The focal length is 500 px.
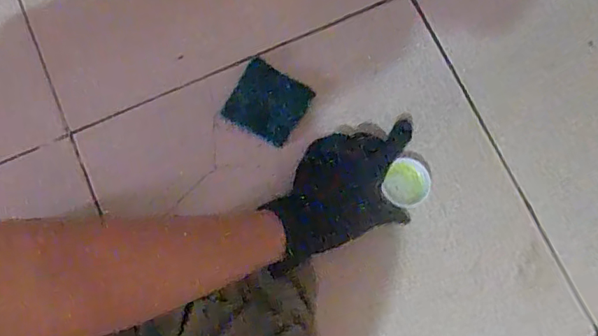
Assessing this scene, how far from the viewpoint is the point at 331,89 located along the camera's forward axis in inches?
20.97

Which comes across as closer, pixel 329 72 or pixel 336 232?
pixel 336 232

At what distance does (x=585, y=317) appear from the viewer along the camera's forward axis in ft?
1.681

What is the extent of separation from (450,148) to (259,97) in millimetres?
207

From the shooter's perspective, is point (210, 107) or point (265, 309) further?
point (210, 107)

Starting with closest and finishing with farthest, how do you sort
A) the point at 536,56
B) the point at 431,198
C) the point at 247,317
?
the point at 247,317 < the point at 431,198 < the point at 536,56

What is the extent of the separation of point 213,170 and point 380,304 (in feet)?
0.706

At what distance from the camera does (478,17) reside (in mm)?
559

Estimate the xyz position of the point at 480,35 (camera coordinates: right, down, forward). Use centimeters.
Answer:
(19.8, -14.6, 55.7)

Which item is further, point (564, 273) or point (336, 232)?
point (564, 273)

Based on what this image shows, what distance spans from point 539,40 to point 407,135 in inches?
7.65

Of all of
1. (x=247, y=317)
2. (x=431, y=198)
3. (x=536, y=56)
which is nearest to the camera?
(x=247, y=317)

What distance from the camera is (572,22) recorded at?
567 millimetres

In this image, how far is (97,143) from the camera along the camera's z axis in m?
0.520

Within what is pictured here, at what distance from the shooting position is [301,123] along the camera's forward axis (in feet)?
1.714

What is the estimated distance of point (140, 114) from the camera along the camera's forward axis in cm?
52.7

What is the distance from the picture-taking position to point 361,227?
18.82 inches

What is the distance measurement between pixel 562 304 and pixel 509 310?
0.176 ft

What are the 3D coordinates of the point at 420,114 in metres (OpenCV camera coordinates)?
(0.127, -0.056, 0.533)

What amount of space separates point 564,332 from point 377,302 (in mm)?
184

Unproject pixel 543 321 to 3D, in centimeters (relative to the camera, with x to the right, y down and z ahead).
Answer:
(23.9, 15.1, 51.2)

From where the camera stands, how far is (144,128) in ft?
1.729

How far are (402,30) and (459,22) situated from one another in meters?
0.064
